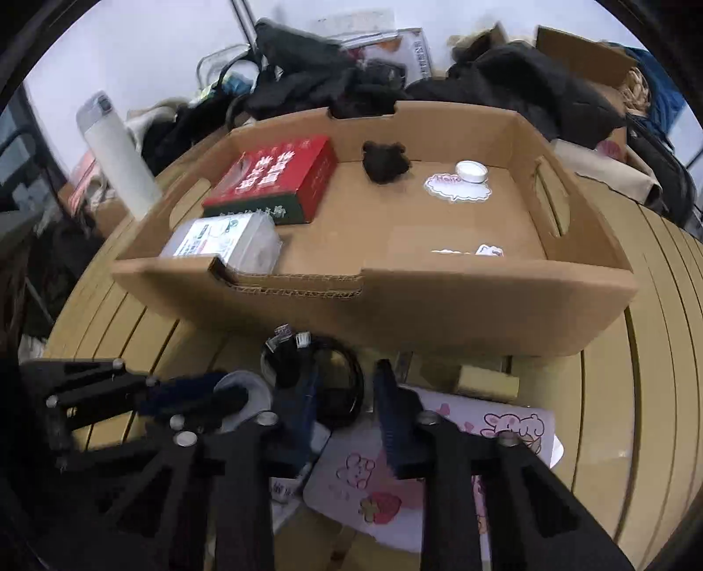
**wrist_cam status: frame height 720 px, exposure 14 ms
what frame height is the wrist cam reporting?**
It's reporting a frame height of 720 px.

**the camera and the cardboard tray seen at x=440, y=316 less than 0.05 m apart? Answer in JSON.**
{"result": false}

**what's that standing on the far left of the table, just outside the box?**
It's a tall white bottle or canister with a grey top.

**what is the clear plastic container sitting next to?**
It's next to the red and green box, inside the cardboard one.

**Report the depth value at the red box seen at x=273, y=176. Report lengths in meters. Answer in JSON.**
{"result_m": 0.211}

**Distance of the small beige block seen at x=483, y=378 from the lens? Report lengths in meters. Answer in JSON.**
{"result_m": 0.105}

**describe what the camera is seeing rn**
A black gripper is over a slatted wooden table with some pink and white cartoon-printed items and a black coiled cable, in front of an open cardboard box with a few things in it, and there's a pile of dark clothes and clutter behind.

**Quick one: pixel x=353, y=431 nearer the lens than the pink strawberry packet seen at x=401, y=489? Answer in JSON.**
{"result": false}

